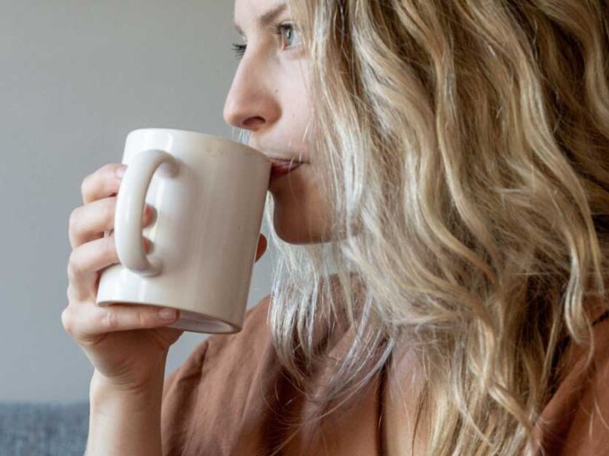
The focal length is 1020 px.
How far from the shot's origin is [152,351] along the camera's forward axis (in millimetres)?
960

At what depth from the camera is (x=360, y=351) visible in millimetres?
973

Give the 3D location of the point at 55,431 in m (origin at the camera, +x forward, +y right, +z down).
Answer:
(1.37, -0.33, 0.27)

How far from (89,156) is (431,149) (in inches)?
33.8

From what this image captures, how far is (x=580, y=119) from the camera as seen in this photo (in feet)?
2.71

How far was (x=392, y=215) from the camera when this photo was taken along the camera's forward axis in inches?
31.9

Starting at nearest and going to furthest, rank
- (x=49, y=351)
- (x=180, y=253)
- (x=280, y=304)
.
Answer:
1. (x=180, y=253)
2. (x=280, y=304)
3. (x=49, y=351)

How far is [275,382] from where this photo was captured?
1.00m

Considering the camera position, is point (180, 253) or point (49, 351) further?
point (49, 351)

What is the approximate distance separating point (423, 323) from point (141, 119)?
0.86 m

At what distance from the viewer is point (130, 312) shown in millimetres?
795

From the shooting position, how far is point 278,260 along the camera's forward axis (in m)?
1.13

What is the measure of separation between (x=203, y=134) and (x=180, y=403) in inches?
15.8

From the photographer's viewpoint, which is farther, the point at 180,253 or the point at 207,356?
the point at 207,356

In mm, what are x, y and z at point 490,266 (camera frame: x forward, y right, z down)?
(796, 145, 30)

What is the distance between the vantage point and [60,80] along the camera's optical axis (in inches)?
60.3

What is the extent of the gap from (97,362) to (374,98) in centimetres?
35

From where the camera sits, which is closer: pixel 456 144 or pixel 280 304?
pixel 456 144

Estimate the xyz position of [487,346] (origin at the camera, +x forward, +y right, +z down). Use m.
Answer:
(0.78, 0.14, 0.09)

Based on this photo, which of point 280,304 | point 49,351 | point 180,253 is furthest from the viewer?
point 49,351

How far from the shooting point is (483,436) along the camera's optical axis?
0.76 m

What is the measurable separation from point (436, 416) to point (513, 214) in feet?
0.57

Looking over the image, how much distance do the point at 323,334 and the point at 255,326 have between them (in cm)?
9
